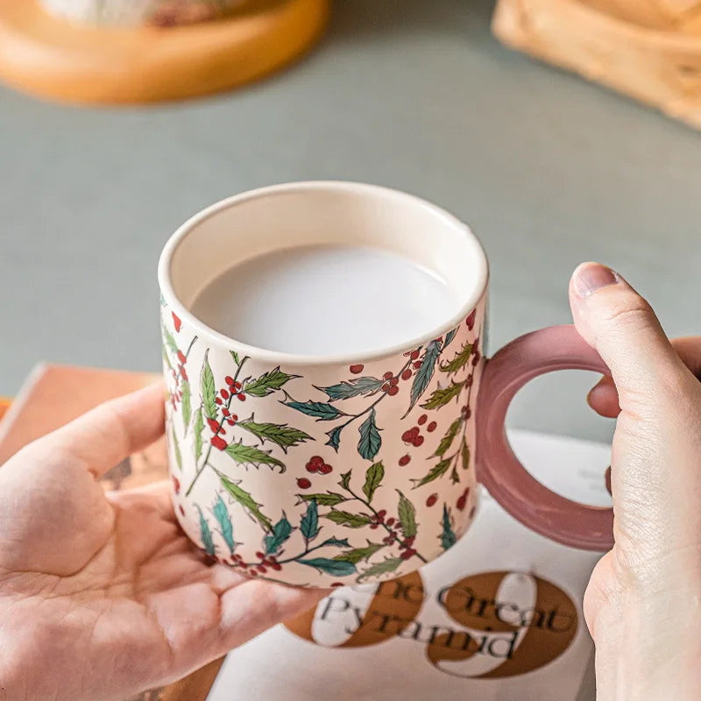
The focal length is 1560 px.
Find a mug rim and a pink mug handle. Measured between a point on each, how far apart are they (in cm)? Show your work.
Mug rim: pixel (300, 357), depth ≈ 36.9 cm
Pink mug handle: pixel (502, 456), depth ≈ 42.7 cm
Difference across the image ≈ 6.0 cm
Depth difference = 42.7 − 36.9 = 5.8 cm
Total distance = √(difference across the image² + depth difference²) = √(6.0² + 5.8²) = 8.3 cm
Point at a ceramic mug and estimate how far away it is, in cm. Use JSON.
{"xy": [355, 414], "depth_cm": 37.7}
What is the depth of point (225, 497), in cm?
40.2
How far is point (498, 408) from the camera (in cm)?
41.6
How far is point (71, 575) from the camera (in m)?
0.44
